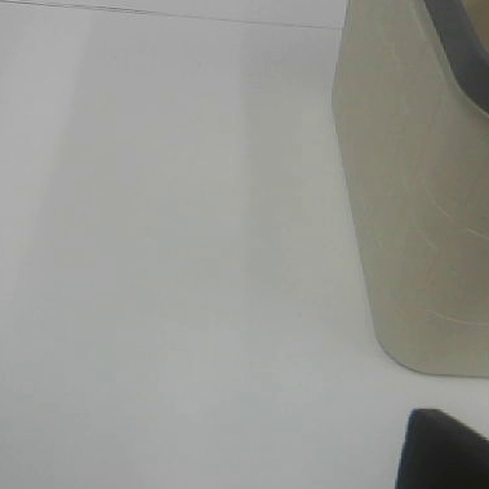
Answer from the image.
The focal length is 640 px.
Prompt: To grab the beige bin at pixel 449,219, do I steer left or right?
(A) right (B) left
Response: A

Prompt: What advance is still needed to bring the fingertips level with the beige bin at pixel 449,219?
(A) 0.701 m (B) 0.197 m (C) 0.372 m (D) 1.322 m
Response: B

